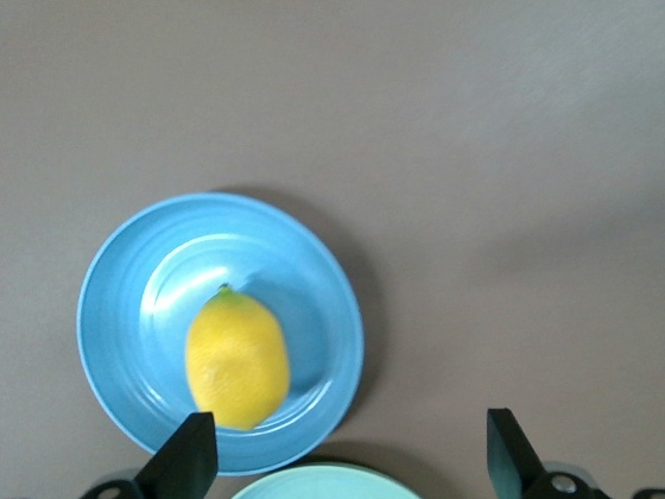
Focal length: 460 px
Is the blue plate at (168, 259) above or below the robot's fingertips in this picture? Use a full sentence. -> In the picture, the blue plate at (168, 259) is above the robot's fingertips.
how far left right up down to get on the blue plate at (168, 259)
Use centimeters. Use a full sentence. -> To face the blue plate at (168, 259) head-on, the hand should translate 13.3 centimetres left and 3.5 centimetres up.
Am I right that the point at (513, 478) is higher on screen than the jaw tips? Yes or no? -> No.
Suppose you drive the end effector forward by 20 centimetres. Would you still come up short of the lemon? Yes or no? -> no
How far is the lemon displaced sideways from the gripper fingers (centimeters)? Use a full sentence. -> The lateral offset of the lemon from the gripper fingertips is 7.4 centimetres left.
